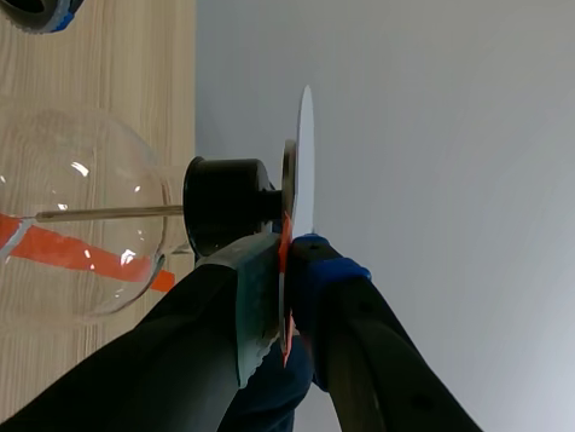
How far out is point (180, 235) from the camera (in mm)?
183

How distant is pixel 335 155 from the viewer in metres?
1.058

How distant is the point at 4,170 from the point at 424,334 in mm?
1200

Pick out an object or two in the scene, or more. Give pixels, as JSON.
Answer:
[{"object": "disc", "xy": [302, 159]}, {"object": "thin red strip", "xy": [284, 281]}]

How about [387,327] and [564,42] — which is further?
[564,42]

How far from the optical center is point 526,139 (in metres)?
1.004

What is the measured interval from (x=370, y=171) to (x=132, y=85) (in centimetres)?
72.8

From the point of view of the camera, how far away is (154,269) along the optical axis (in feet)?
0.650

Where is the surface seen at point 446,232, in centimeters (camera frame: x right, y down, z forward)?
(38.6, 4.1, 111.9)

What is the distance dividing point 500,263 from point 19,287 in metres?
1.116

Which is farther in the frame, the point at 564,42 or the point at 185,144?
the point at 564,42

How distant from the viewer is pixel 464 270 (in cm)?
116.2

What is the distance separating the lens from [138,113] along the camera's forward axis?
0.417 meters

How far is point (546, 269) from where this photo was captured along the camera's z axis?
113.8 centimetres

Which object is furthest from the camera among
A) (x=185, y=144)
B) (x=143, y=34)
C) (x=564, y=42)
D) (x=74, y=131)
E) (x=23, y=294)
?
(x=564, y=42)

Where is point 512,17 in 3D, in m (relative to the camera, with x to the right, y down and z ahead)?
(0.444, -0.392, 0.909)

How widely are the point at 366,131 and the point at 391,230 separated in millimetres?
253

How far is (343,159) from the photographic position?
1.061m
